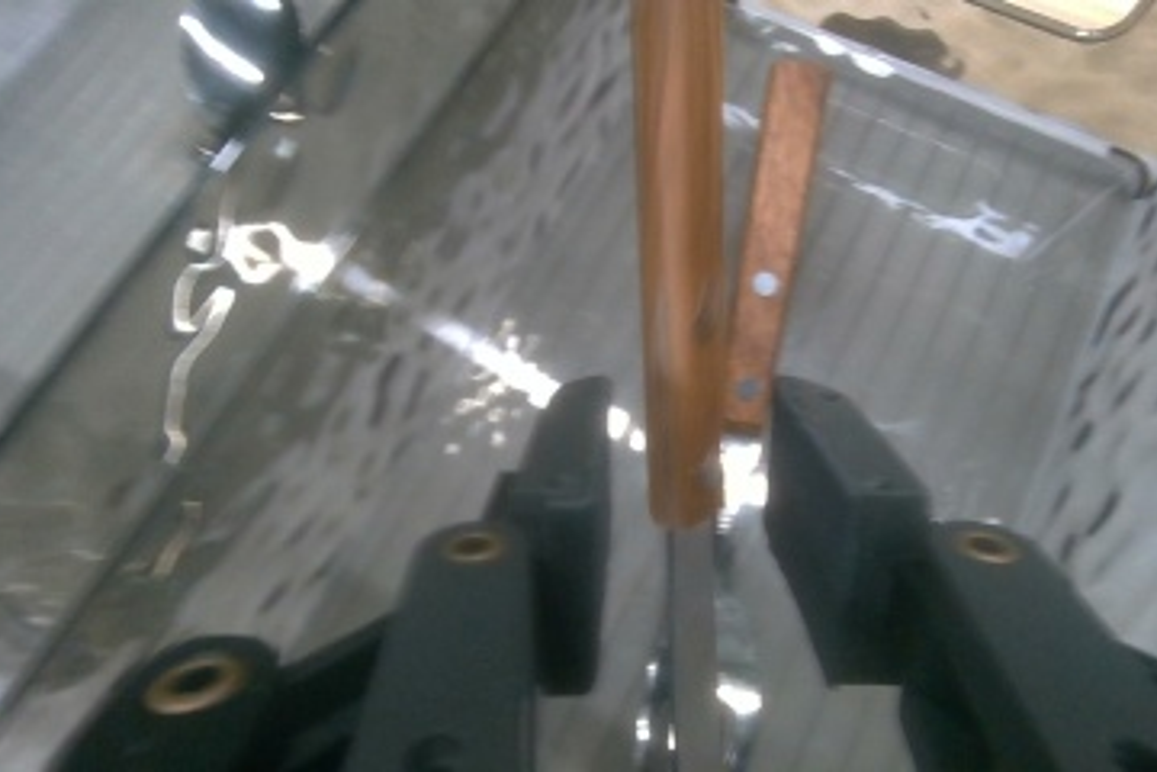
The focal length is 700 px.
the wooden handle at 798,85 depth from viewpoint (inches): 7.1
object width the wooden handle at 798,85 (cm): 1.3
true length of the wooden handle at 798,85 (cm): 9.8
